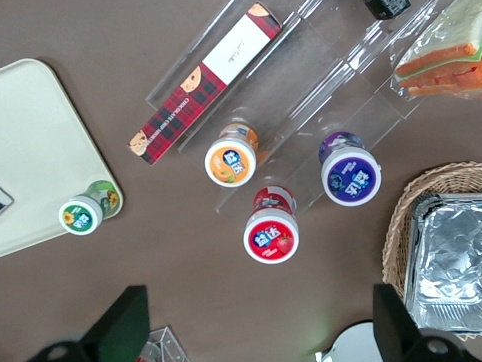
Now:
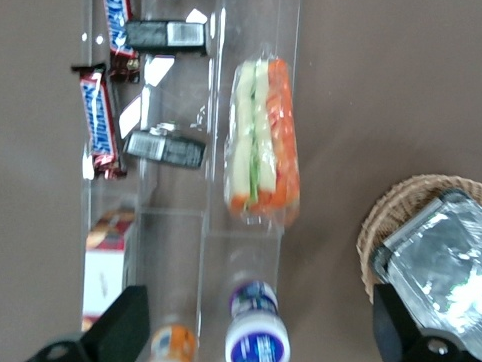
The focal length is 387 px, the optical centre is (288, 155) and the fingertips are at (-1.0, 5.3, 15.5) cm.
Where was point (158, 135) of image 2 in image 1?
out of view
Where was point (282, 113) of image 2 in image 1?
out of view
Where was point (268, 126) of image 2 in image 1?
out of view
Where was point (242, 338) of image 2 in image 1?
[352, 159]
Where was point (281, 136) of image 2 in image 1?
out of view
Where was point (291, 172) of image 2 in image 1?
out of view
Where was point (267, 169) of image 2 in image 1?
out of view
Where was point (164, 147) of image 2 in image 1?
out of view
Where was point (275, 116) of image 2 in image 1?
out of view
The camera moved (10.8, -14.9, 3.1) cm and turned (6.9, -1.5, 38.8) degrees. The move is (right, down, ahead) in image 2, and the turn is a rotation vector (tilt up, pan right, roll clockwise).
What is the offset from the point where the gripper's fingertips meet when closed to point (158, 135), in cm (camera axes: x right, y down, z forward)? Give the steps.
Match in image 1: out of view, so can't triangulate
Depth by eye ~ 37.2 cm
Right of the camera = (x - centre x) * depth / focal length = (158 - 288) * 37.2 / 387 = -12.5 cm
Down from the camera = (y - centre y) * depth / focal length = (135 - 155) * 37.2 / 387 = -1.9 cm
Offset = (right, down, depth) - fingertips = (-12.5, -1.9, 37.2) - (-1.0, 5.3, 15.5) = (-11.5, -7.2, 21.7) cm
Between the fingers? no
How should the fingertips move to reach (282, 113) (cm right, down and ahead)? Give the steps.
Match in image 1: out of view, so can't triangulate
Depth by eye ~ 32.2 cm
Right of the camera = (x - centre x) * depth / focal length = (282 - 288) * 32.2 / 387 = -0.5 cm
Down from the camera = (y - centre y) * depth / focal length = (113 - 155) * 32.2 / 387 = -3.5 cm
Offset = (right, down, depth) - fingertips = (-0.5, -3.5, 32.2) - (-1.0, 5.3, 15.5) = (0.5, -8.8, 16.7) cm
Between the fingers? no
